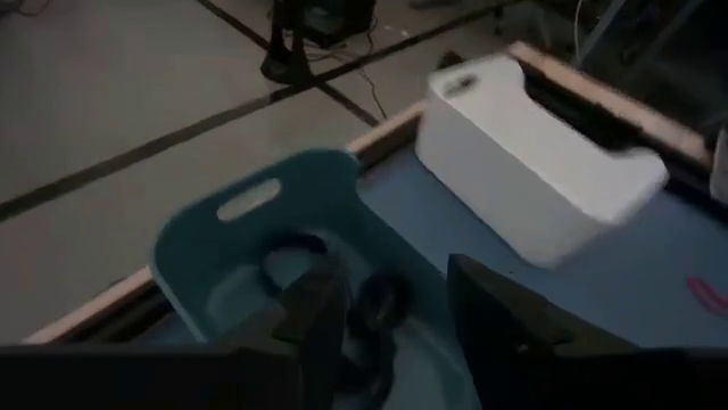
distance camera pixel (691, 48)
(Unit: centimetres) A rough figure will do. 210
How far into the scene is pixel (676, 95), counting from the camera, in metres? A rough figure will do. 2.18
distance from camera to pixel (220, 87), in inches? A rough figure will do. 70
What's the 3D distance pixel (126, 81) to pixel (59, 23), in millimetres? 619
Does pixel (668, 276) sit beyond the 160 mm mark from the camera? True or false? true
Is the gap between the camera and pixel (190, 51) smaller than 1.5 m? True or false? false
